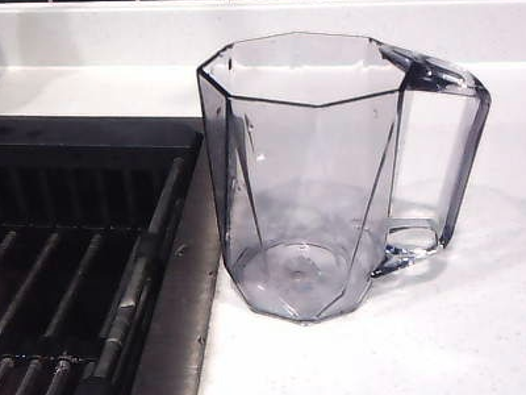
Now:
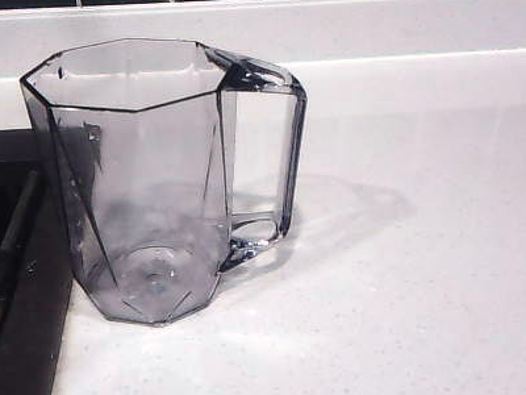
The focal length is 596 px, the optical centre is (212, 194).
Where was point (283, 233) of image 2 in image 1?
[443, 244]
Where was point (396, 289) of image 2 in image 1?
out of view
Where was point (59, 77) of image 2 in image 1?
[229, 67]
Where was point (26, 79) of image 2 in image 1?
[203, 69]
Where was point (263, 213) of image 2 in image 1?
[419, 221]
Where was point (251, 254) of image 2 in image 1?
[407, 263]
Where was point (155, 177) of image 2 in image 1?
[324, 173]
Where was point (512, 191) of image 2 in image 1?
out of view
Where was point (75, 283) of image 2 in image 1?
[222, 271]
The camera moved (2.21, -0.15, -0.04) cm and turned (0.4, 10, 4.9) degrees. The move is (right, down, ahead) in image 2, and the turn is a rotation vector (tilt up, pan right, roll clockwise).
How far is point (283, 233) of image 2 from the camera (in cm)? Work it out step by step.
Match in image 1: (443, 244)
Lens distortion: small
Without the rotation = (443, 244) rotated by (-0.4, -10, -4.9) degrees = (333, 231)
Disparity in x = 333 - 283 = 50 px
Pixels from centre = 333 - 212 = 121 px
Depth = (focal length * move right - pixels from centre * move ahead) / disparity = (596 * 2.21 - 121 * (-0.04)) / 50 = (1317.16 - (-4.84)) / 50 = 1322 / 50 = 26.4 cm
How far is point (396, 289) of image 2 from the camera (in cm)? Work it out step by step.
Match in image 1: out of view, so can't triangulate
Depth: about 27.0 cm
